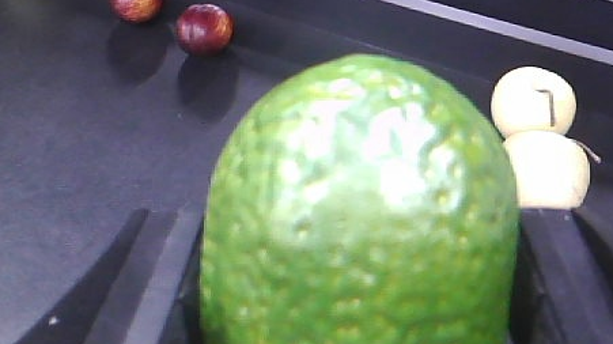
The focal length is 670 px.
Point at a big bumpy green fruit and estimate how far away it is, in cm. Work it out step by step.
Position in the image: (363, 216)
Edges: (204, 240), (515, 240)
Size in pixels = 515 - 204 = 311 px
Actual size ≈ 5.2 cm
Distance = focal length · actual size / size in pixels = 670 · 5.2 / 311 = 11.2 cm
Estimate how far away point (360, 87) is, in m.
0.12
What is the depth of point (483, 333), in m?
0.11
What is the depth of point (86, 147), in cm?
67.1
